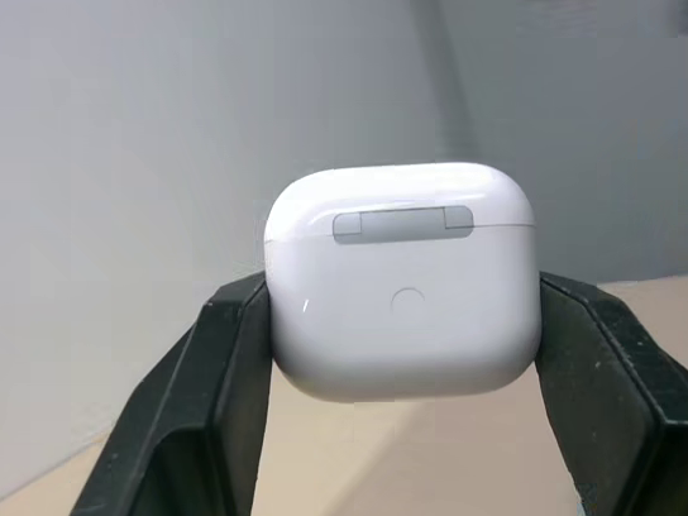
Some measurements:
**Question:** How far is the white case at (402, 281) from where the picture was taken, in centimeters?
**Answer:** About 8.5cm

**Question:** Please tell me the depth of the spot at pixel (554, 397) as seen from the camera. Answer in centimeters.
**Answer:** About 8.4cm

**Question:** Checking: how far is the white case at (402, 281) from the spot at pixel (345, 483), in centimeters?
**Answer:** About 34.0cm

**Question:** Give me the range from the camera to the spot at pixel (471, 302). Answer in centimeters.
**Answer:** About 8.4cm

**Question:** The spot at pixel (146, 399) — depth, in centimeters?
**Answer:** About 6.3cm

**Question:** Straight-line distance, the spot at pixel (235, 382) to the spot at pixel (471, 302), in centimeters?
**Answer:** About 4.1cm

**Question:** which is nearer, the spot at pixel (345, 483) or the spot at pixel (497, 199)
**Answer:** The spot at pixel (497, 199)

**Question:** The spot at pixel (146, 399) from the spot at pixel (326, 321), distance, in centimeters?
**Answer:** About 3.3cm

